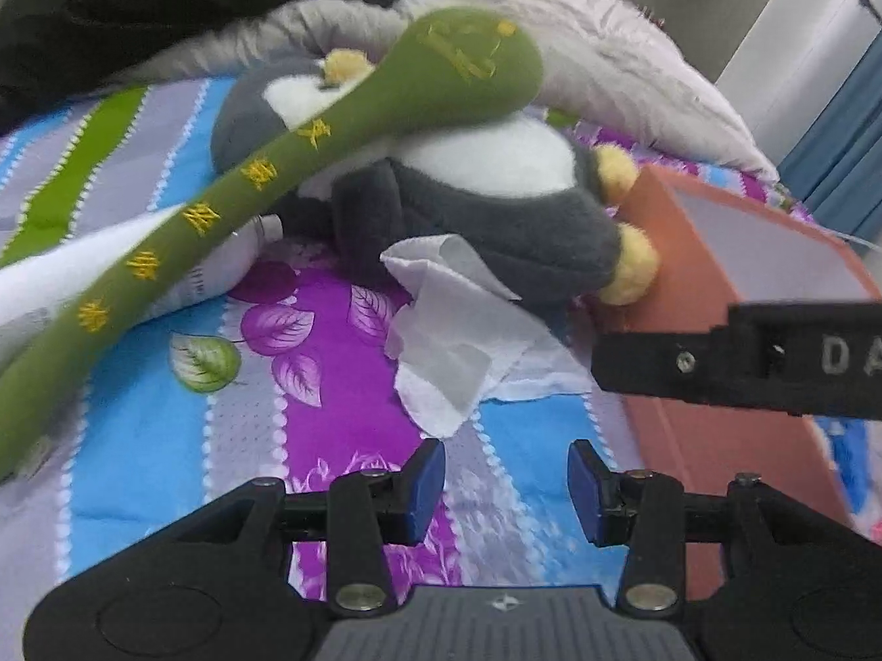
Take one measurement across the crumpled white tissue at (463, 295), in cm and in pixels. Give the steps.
Real size ≈ 10.7 cm
Opposite edges: (444, 236), (497, 398)
Apparent size = √((497 - 444)² + (398 - 236)²) = 170 px
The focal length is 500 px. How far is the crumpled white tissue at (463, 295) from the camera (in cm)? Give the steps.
Depth = focal length × real size / apparent size = 500 × 10.7 / 170 = 31.5 cm
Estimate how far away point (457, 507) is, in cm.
24.4
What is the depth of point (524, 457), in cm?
28.4
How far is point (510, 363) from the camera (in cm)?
31.9
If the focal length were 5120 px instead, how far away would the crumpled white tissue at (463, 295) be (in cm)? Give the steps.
Depth = focal length × real size / apparent size = 5120 × 10.7 / 170 = 322.3 cm
